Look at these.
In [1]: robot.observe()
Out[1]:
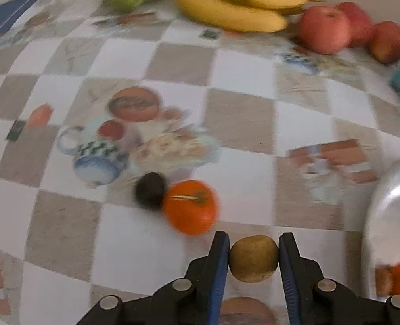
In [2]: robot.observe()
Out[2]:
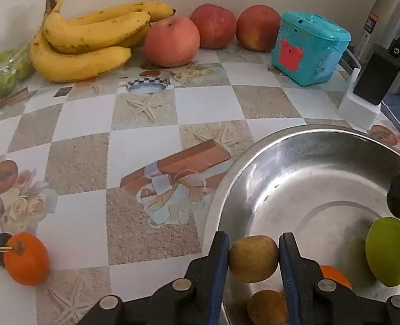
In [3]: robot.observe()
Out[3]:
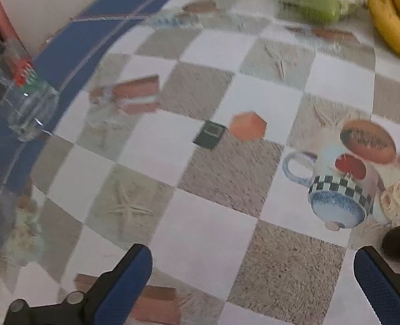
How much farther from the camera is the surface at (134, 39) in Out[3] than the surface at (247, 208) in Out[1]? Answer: 10.2cm.
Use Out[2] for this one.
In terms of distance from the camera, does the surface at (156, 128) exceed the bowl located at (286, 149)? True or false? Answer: True.
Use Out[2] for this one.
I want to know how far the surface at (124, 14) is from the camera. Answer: 28.8cm.
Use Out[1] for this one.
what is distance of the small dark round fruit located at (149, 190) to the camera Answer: 16.3cm.
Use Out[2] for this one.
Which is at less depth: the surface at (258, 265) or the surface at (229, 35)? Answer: The surface at (258, 265).
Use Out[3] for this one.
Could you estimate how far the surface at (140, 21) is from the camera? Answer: 32.2cm.
